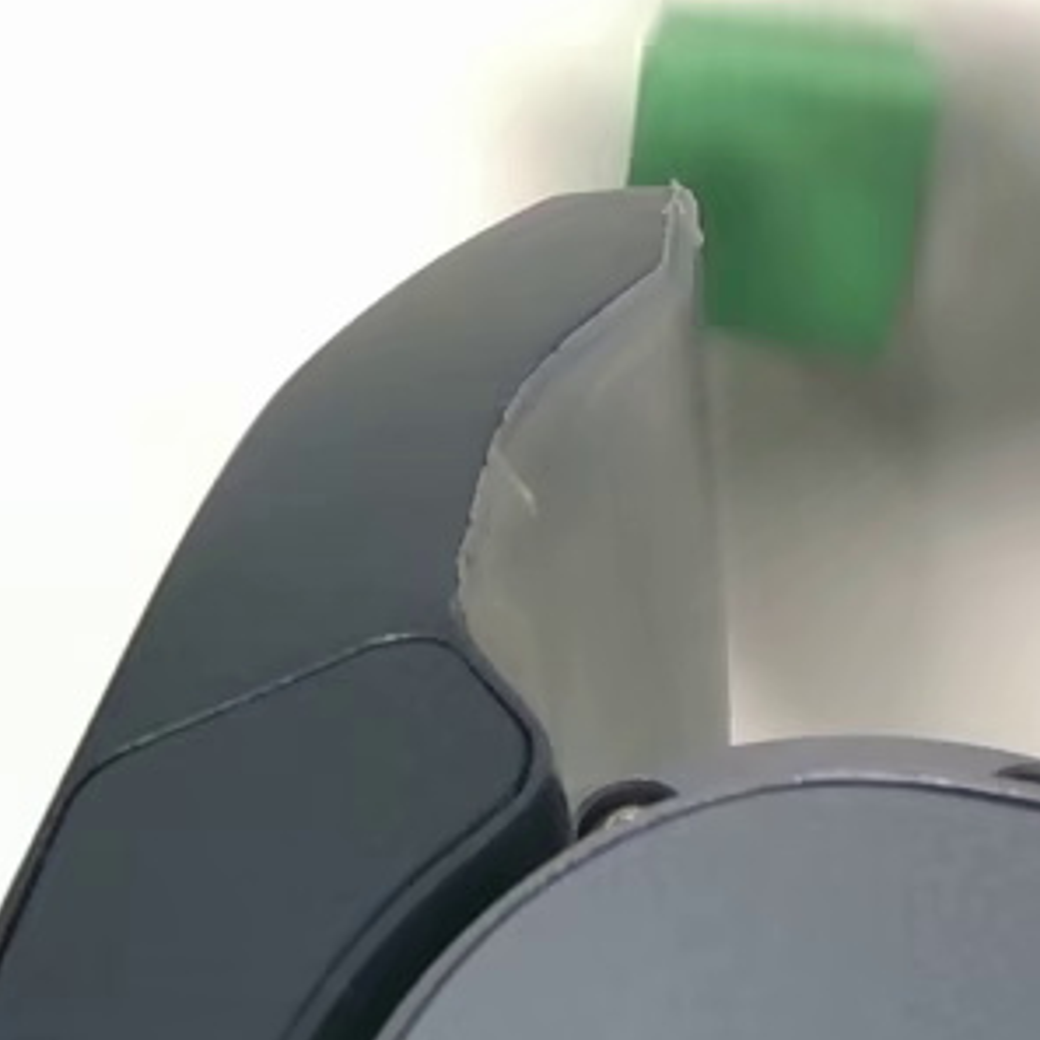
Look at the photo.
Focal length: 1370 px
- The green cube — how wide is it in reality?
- around 41 mm
